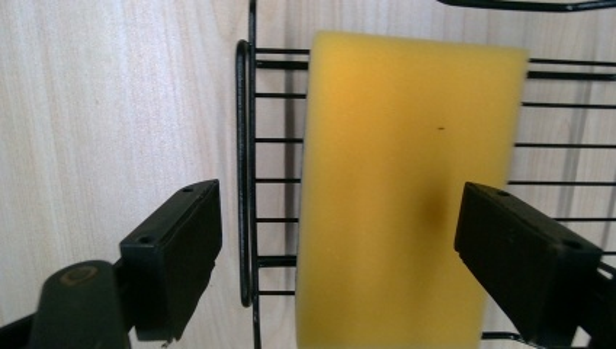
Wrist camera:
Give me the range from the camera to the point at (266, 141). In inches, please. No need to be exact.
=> 7 inches.
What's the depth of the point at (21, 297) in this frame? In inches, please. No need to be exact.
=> 7 inches.
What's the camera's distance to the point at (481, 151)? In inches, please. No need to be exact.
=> 4 inches.
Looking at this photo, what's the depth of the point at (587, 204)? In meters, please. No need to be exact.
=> 0.19 meters.
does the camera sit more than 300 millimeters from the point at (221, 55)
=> No.
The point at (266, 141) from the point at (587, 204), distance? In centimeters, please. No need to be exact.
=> 19 centimeters.
